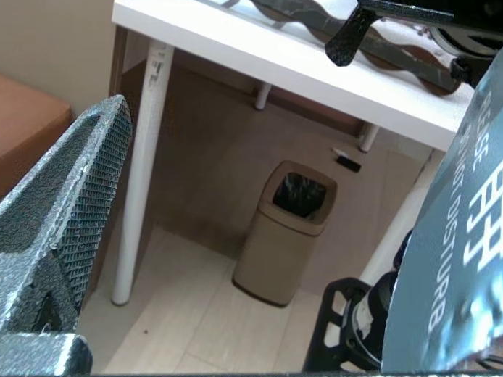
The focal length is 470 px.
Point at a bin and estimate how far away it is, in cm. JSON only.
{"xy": [298, 196], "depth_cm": 117.9}
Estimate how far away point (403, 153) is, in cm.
199.5
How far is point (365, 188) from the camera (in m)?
1.689
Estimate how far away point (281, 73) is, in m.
0.650
